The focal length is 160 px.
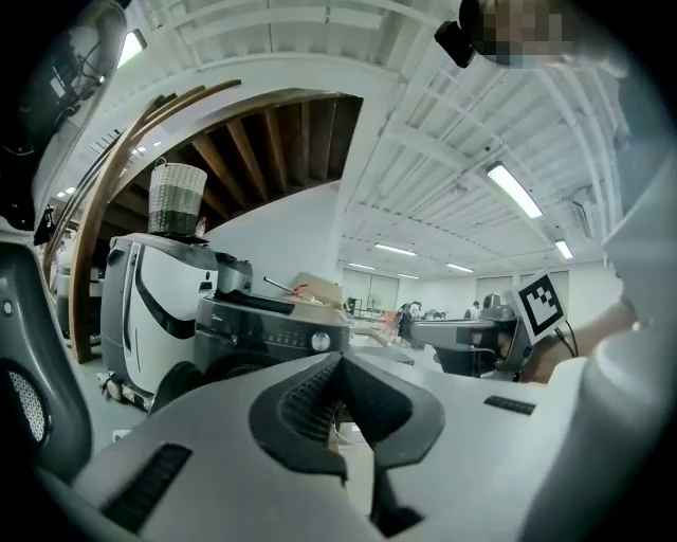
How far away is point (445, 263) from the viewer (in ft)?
16.312

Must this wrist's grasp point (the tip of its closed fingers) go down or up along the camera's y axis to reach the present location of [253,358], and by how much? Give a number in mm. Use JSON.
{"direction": "down", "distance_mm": 254}

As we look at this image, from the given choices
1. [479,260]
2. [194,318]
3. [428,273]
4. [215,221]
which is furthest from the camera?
[428,273]

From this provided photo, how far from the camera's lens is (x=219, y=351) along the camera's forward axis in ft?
1.559

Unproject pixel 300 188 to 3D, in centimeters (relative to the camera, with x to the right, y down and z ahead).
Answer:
(-49.9, -110.6, 195.4)

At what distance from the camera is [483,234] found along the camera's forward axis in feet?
9.061

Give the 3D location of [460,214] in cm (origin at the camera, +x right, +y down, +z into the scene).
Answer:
(218.2, -103.7, 236.5)

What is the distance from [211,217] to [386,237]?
12.584 ft

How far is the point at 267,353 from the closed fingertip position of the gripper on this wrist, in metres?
0.523

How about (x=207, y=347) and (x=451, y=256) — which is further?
(x=451, y=256)

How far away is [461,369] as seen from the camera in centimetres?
15.8

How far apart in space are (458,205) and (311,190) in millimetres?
2351

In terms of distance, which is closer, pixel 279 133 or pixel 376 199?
pixel 279 133

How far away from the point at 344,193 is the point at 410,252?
320.5 cm

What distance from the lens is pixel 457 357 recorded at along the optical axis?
161mm

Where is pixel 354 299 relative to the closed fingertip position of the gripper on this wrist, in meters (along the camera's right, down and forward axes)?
(0.579, 0.915, 5.580)

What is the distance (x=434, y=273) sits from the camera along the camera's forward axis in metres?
5.534

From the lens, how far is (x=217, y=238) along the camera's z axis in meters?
1.732

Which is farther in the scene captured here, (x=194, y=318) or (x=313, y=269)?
(x=313, y=269)

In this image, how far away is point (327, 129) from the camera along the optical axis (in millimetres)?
1197

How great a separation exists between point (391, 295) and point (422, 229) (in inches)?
130.14

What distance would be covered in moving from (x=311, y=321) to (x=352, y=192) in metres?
2.025

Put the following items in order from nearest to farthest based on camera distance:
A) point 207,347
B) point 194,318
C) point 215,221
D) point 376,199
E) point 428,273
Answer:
1. point 207,347
2. point 194,318
3. point 215,221
4. point 376,199
5. point 428,273

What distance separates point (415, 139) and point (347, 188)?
3.461 feet

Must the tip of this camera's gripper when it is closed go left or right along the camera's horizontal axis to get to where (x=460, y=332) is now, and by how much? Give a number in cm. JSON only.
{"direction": "right", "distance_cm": 12.8}

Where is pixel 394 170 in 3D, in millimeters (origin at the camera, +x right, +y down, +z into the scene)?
(728, -1332, 1836)

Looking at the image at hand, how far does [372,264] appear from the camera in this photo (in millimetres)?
5524
